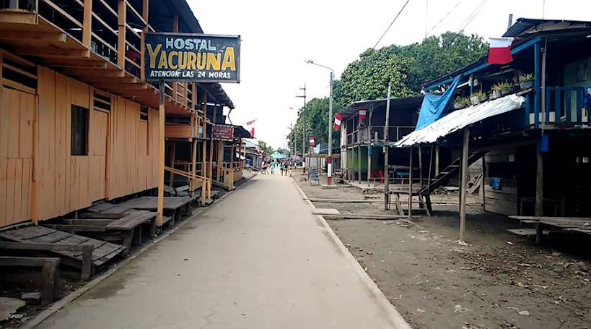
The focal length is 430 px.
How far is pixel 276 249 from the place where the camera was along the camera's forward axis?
349 inches

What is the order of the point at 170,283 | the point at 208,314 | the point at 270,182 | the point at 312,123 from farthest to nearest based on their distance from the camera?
the point at 312,123 → the point at 270,182 → the point at 170,283 → the point at 208,314

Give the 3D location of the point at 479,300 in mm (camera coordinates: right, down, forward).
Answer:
(2609, 1923, 6066)

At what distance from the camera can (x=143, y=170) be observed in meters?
12.6

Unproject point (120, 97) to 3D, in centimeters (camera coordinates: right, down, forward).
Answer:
(-436, -167, 1063)

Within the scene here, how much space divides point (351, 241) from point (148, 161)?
659 centimetres

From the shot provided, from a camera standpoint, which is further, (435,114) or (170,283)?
(435,114)

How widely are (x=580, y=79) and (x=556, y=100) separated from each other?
2192 mm

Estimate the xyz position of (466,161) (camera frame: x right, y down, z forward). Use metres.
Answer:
(4.16, -0.07, 10.41)

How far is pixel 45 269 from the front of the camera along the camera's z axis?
498 centimetres

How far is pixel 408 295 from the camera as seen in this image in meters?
6.27

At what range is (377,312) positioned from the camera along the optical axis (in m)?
5.17

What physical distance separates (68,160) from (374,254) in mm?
6334

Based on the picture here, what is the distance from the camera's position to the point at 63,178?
25.5 feet

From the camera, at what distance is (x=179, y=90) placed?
16406 millimetres

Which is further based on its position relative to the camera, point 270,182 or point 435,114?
point 270,182

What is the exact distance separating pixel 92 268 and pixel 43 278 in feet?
3.46

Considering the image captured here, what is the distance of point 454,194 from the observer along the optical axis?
24.1 m

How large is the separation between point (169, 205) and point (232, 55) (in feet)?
13.8

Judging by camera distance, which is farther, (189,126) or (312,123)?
(312,123)

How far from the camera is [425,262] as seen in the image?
843cm

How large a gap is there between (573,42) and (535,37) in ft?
3.96

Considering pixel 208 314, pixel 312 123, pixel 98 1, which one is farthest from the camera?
pixel 312 123
